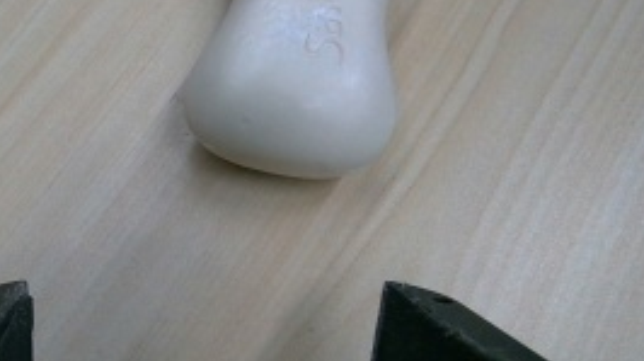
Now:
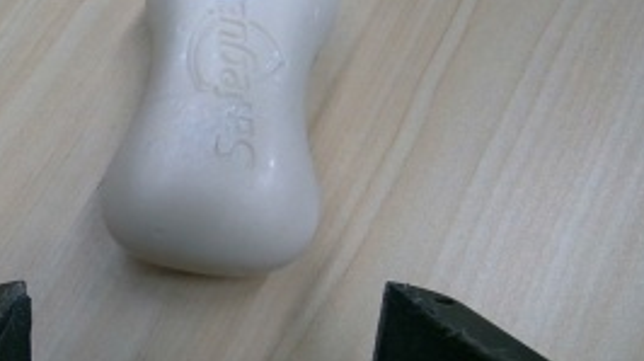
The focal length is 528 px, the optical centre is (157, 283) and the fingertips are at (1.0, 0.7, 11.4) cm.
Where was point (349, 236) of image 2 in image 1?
[414, 157]
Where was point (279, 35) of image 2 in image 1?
out of view
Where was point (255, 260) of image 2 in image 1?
[332, 160]
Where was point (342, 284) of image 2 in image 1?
[405, 201]
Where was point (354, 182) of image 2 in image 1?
[420, 110]
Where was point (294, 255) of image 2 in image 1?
[369, 157]
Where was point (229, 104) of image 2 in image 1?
[319, 6]
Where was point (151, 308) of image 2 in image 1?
[220, 210]
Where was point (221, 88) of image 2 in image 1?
out of view
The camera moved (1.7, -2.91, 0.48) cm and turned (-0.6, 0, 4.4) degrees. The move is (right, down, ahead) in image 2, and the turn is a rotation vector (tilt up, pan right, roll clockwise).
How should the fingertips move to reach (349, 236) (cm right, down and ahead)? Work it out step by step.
In image 1: (414, 157)
Lens distortion: small
Corrected for the turn = (414, 157) rotated by (0.6, 0, -4.4) degrees = (404, 132)
Parallax in y = 132 - 236 = -104 px
Pixels from centre = 132 - 283 = -151 px
Depth = (focal length * move down - pixels from centre * move ahead) / parallax = (528 * (-2.91) - (-151) * 0.48) / (-104) = (-1536.48 - (-72.48)) / (-104) = -1464 / (-104) = 14.1 cm
Right of the camera = (x - centre x) * depth / focal length = (349 - 157) * 14.1 / 528 = 5.1 cm
Down from the camera = (y - centre y) * depth / focal length = (236 - 283) * 14.1 / 528 = -1.3 cm
Offset = (right, down, depth) - fingertips = (5.1, -1.3, 14.1) - (1.0, 0.7, 11.4) = (4.1, -2.0, 2.7) cm
Would closing now pinch that exact spot? no
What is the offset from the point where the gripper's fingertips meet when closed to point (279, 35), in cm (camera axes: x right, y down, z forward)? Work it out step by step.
In image 1: out of view, so can't triangulate
Estimated depth: about 12.4 cm
Right of the camera = (x - centre x) * depth / focal length = (279 - 157) * 12.4 / 528 = 2.9 cm
Down from the camera = (y - centre y) * depth / focal length = (35 - 283) * 12.4 / 528 = -5.8 cm
Offset = (right, down, depth) - fingertips = (2.9, -5.8, 12.4) - (1.0, 0.7, 11.4) = (1.9, -6.5, 1.0) cm
Would closing now pinch that exact spot? no
